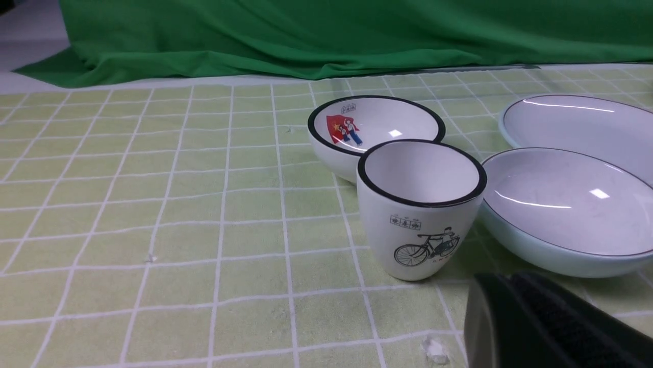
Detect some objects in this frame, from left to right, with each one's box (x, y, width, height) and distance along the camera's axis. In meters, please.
1. green cloth: [16, 0, 637, 87]; 0.569 m
2. white bowl: [308, 96, 137, 87]; 0.422 m
3. white cup: [357, 139, 130, 142]; 0.318 m
4. white bowl: [480, 148, 173, 130]; 0.362 m
5. white plate: [499, 95, 154, 90]; 0.462 m

